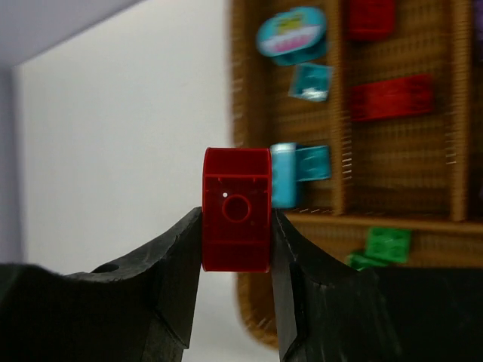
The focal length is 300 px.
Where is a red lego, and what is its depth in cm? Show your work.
Pixel: (237, 173)
Edges: (235, 270), (237, 148)
Apparent size = sqrt((237 - 235)**2 + (270 - 148)**2) = 122 px
True size ~ 5.8 cm
Depth = focal length * true size / apparent size = 300 * 5.8 / 122 = 14.3 cm
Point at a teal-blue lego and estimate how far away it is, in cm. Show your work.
Pixel: (312, 158)
Edges: (311, 147), (314, 179)
Apparent size = sqrt((314 - 311)**2 + (179 - 147)**2) = 32 px
True size ~ 3.1 cm
Depth = focal length * true size / apparent size = 300 * 3.1 / 32 = 29.1 cm
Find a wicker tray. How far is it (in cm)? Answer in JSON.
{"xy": [406, 173], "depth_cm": 26.3}
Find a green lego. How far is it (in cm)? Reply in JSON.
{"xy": [388, 244], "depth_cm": 25.6}
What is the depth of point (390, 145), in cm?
26.9
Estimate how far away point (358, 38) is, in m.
0.27
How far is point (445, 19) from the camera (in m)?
0.24
